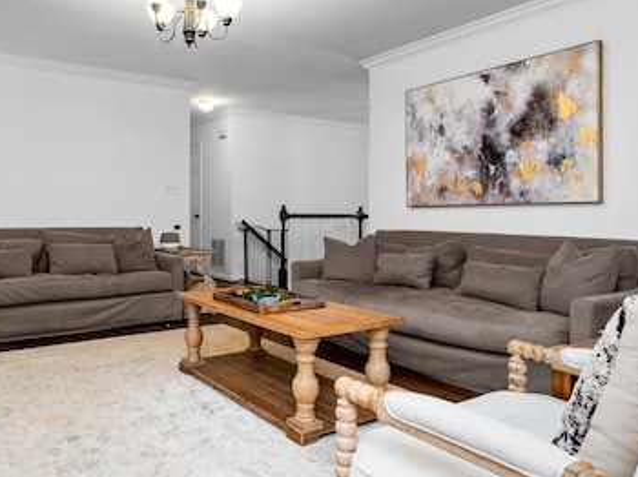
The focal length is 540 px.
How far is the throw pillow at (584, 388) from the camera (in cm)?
113.5
